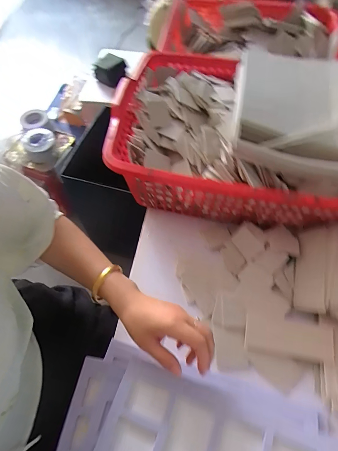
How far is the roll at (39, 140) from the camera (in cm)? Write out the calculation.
Edges: (20, 140), (55, 140)
Actual size: about 14.6 cm
Size in pixels = 55 - 20 = 35 px
Focal length: about 290 px
Distance from the camera = focal length * actual size / size in pixels = 290 * 14.6 / 35 = 121.0 cm
